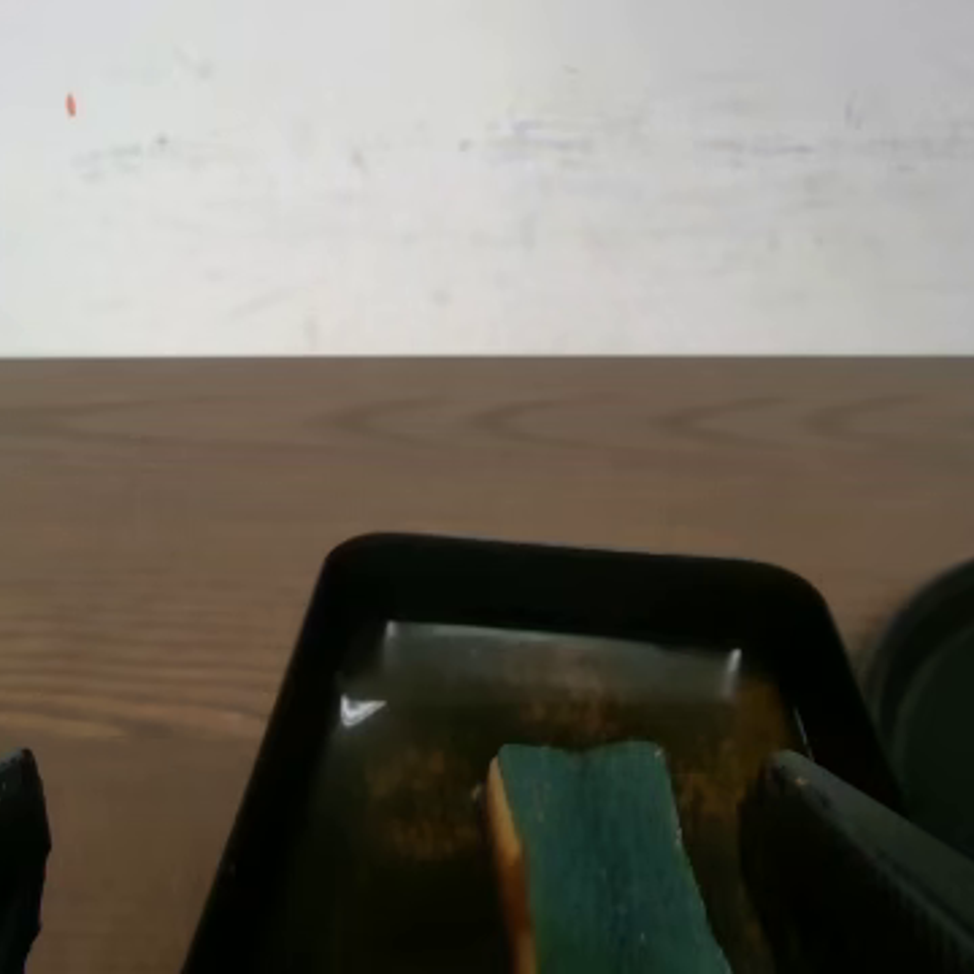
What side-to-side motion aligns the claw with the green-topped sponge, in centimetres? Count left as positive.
-5.3

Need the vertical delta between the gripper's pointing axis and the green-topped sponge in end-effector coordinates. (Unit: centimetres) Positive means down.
12.4

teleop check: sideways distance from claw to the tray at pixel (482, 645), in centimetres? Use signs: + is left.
-3.4

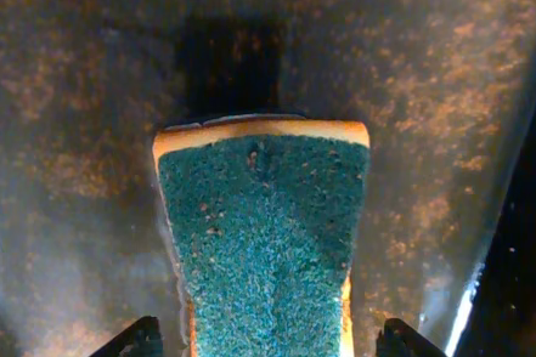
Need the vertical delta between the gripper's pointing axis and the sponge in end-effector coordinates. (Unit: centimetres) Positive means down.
-3.7

